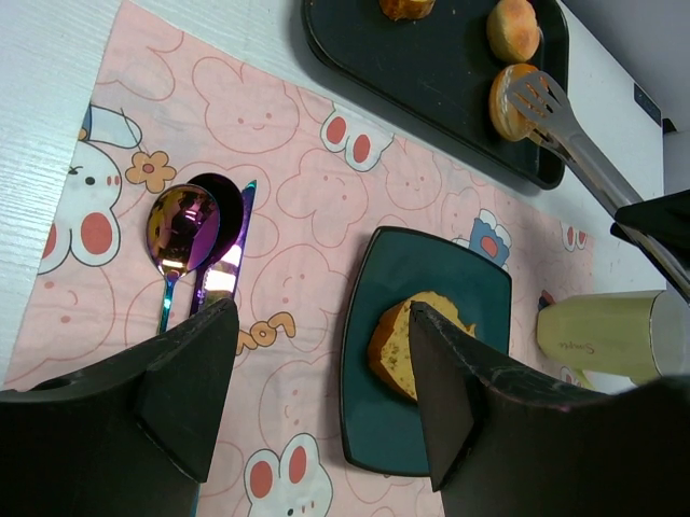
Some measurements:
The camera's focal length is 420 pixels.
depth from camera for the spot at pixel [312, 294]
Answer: It's roughly 0.296 metres from the lens.
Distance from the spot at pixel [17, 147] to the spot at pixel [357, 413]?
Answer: It's about 0.251 metres.
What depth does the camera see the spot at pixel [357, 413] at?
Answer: 0.290 metres.
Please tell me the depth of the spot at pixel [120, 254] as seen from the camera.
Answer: Roughly 0.233 metres from the viewpoint.
